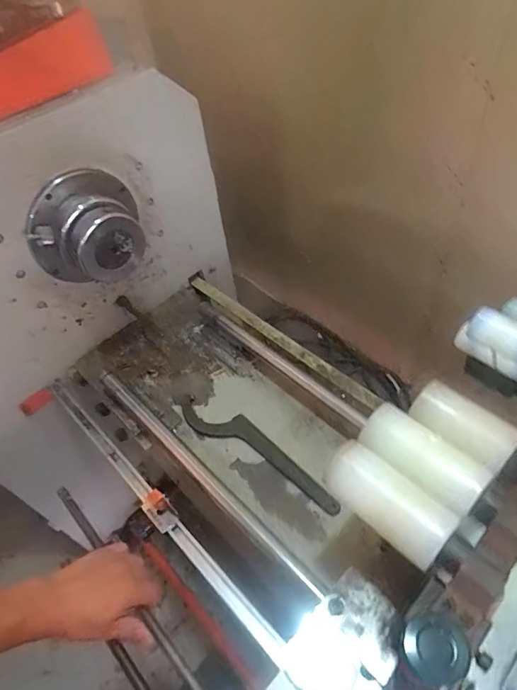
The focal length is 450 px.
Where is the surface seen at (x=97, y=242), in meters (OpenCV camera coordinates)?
(-0.251, -0.160, 0.709)

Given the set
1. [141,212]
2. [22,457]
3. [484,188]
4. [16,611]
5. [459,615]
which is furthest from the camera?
[484,188]

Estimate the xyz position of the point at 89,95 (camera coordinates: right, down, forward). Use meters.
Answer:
(-0.252, -0.373, 0.679)

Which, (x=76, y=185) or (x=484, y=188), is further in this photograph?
(x=484, y=188)

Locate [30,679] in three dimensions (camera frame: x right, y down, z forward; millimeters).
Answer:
(-579, 851, 1156)

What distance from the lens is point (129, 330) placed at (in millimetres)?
970

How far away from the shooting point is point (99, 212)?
0.697 meters

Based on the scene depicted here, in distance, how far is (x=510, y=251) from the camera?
4.009ft

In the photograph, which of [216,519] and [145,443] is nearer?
[145,443]

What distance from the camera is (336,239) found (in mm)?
1479

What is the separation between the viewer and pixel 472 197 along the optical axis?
1.160 metres

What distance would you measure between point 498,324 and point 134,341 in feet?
2.288

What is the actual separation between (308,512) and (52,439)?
580 mm

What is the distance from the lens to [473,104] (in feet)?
3.239

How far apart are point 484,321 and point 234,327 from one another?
531mm

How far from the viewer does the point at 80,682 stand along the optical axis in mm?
1154

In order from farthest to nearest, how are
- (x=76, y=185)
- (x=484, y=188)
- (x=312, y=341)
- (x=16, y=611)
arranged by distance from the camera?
1. (x=312, y=341)
2. (x=484, y=188)
3. (x=76, y=185)
4. (x=16, y=611)

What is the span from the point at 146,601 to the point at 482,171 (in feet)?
3.761

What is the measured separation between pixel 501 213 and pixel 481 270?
17.9cm

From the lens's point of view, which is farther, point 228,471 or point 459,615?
point 228,471

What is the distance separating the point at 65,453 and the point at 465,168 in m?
1.151

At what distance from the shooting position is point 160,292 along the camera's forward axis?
38.62 inches

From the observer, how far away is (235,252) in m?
1.634
